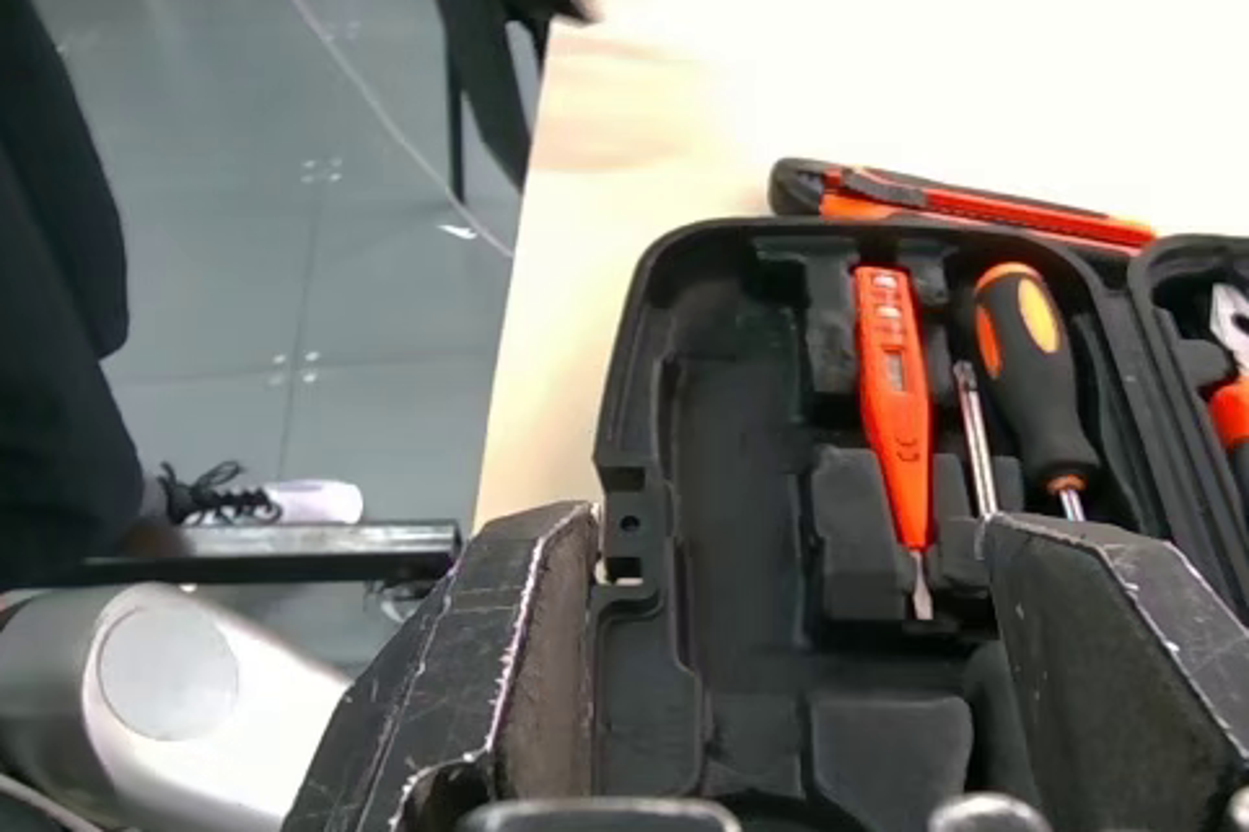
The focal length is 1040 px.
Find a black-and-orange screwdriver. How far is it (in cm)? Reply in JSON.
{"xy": [1024, 377], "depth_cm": 28.3}
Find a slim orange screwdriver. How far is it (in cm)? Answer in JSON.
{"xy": [887, 387], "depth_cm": 27.9}
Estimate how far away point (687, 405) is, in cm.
29.5
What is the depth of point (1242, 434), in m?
0.267
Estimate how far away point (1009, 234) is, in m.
0.317
